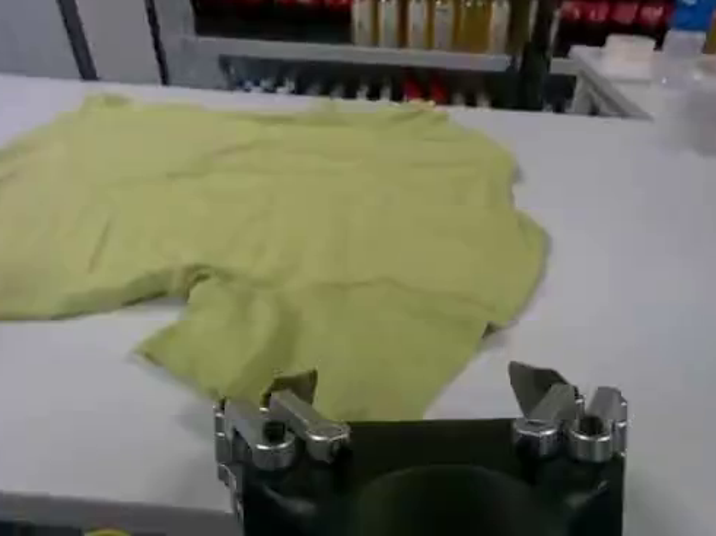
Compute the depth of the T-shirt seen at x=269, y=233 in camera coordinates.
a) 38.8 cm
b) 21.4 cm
a)
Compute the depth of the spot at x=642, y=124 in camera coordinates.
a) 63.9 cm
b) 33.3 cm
a)
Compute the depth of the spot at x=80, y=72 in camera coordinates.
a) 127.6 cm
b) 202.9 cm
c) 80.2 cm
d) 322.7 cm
b)
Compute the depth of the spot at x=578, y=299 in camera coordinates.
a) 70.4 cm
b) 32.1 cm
b)
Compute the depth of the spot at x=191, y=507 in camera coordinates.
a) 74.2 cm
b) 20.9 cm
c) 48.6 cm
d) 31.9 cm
b)
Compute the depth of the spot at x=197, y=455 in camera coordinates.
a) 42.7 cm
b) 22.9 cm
b)
